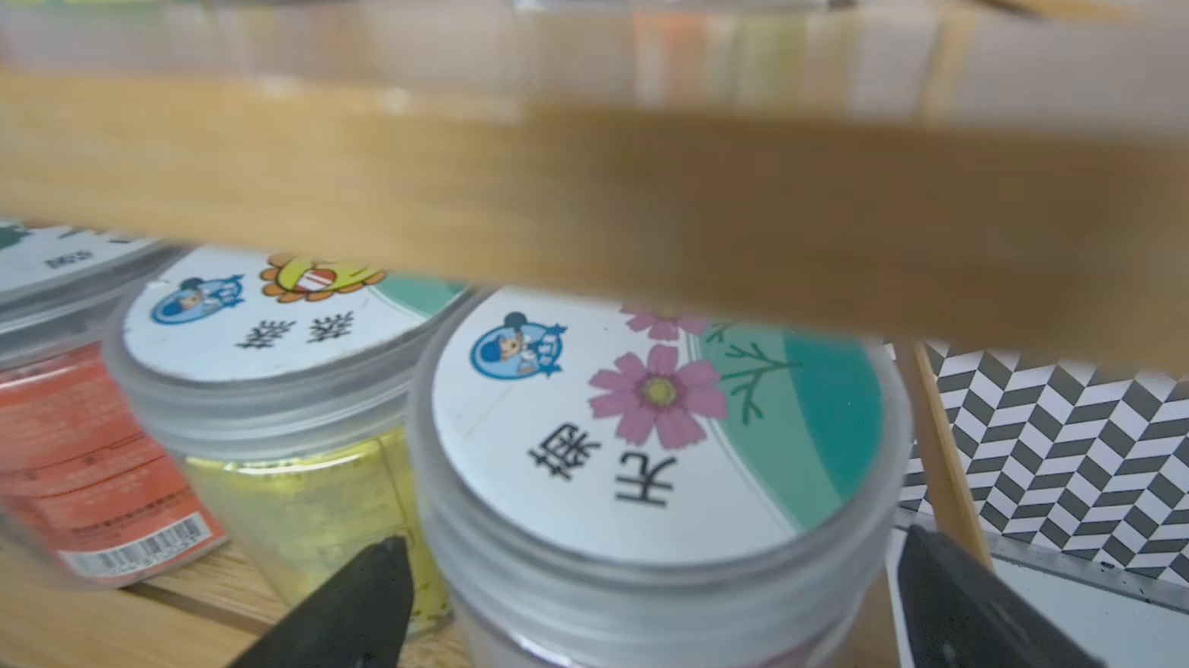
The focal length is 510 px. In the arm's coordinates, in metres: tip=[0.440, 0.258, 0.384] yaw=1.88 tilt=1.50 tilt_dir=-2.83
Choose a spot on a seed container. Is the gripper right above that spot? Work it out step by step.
Seed container: at (654, 420)
Going straight down, the gripper lands at: (629, 558)
Offset right in the picture: about 0.005 m
Offset up in the picture: about 0.003 m
Picture right, in the arm's axes = (cos(yaw), sin(yaw)) = (cos(1.88), sin(1.88)) = (-0.304, 0.953)
Picture up, in the arm's axes = (-sin(yaw), cos(yaw)) = (-0.953, -0.304)
Move = offset right * picture right + offset up * picture up = 0.005 * (-0.304, 0.953) + 0.003 * (-0.953, -0.304) = (-0.004, 0.004) m
New position = tip + move = (0.440, 0.258) + (-0.004, 0.004) = (0.436, 0.262) m
Distance to move = sqrt((-0.004)^2 + 0.004^2) = 0.006 m
Lined up (within 0.02 m)? 0.006 < 0.02, so yes
